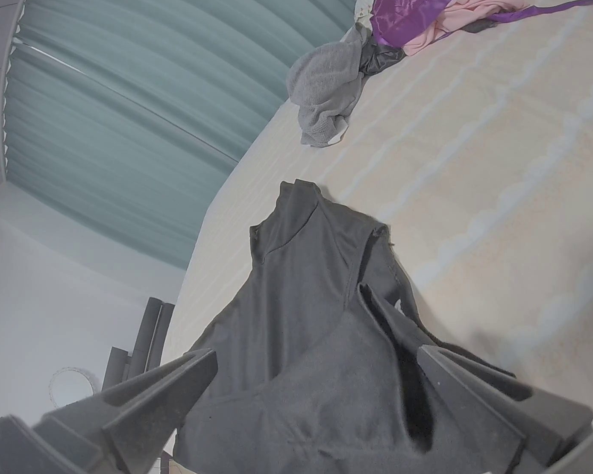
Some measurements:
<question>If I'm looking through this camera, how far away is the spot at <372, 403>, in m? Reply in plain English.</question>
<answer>From the lens, the spot at <372, 403> is about 0.117 m away.</answer>
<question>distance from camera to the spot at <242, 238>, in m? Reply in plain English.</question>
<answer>The spot at <242, 238> sits 0.537 m from the camera.</answer>
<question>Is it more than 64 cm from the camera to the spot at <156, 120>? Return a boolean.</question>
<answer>True</answer>
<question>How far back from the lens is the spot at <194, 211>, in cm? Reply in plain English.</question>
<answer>Looking through the camera, the spot at <194, 211> is about 196.6 cm away.</answer>
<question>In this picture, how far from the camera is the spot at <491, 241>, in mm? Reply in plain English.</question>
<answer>The spot at <491, 241> is at a depth of 113 mm.</answer>
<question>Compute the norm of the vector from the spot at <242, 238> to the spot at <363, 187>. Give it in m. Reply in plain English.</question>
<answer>The spot at <242, 238> and the spot at <363, 187> sit about 0.364 m from each other.</answer>
